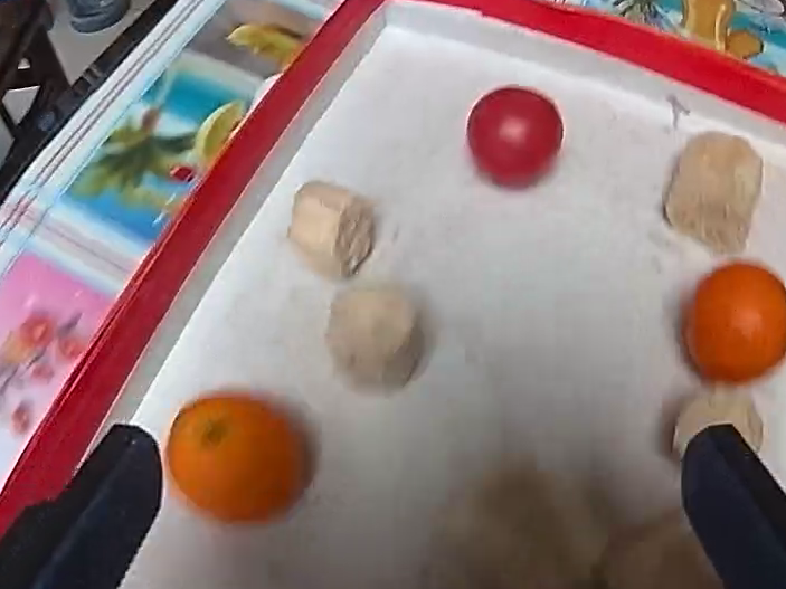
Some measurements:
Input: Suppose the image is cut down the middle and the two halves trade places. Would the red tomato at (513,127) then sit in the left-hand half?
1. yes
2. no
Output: 1
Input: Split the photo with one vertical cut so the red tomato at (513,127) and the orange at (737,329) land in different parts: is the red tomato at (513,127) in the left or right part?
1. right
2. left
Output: 2
